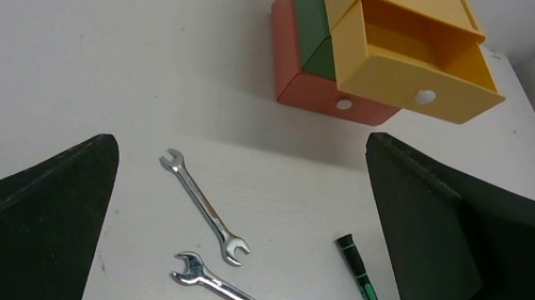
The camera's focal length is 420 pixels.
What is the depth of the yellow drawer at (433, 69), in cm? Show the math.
Actual size: about 18.8 cm
Endpoints: (332, 35), (496, 90)
Size in the image = sqrt((496 - 332)^2 + (90 - 35)^2) = 173 px
Distance = focal length * actual size / size in the image = 420 * 18.8 / 173 = 45.6 cm
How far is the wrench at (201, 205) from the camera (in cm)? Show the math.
Actual size: about 12.3 cm
Endpoints: (169, 160), (235, 251)
Size in the image = sqrt((235 - 169)^2 + (251 - 160)^2) = 112 px
Distance = focal length * actual size / size in the image = 420 * 12.3 / 112 = 46.1 cm
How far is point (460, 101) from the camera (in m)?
0.456
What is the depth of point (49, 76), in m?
0.476
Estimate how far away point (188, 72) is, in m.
0.564
